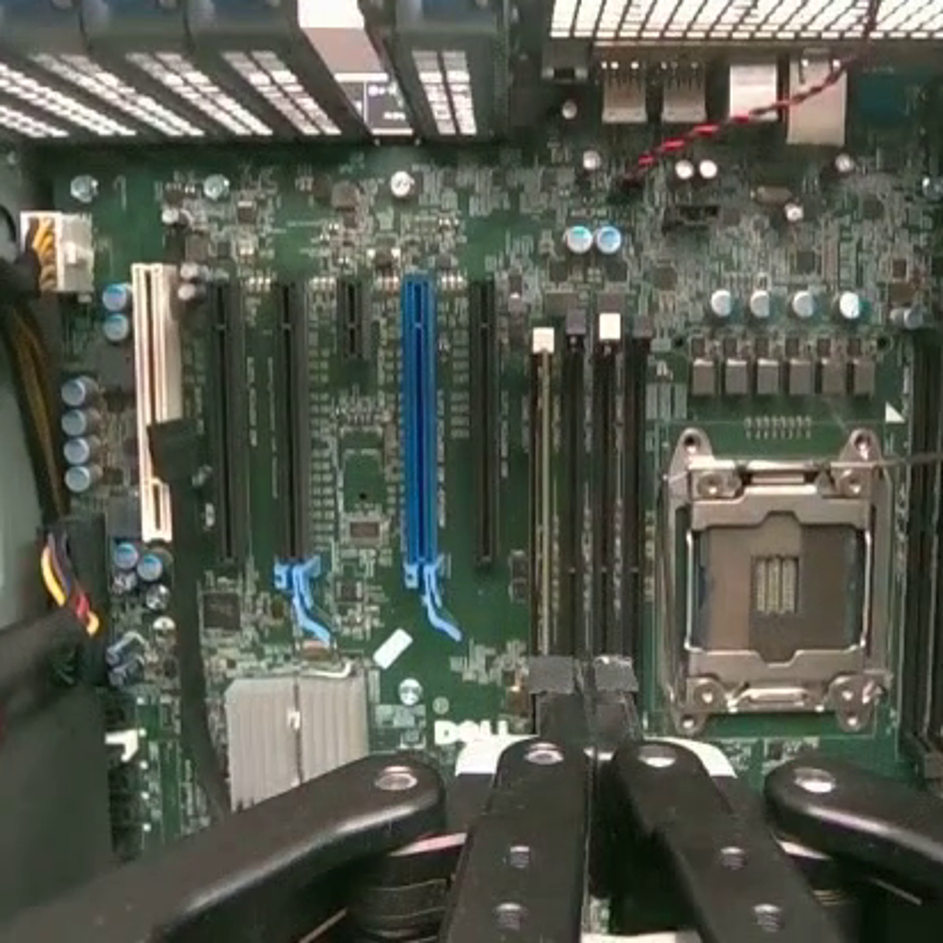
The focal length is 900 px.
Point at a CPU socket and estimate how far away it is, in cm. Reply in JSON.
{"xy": [770, 548], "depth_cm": 29.5}
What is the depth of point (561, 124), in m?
0.284
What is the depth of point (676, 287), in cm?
29.1
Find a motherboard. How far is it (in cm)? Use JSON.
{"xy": [694, 417], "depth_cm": 29.5}
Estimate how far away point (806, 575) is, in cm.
29.7
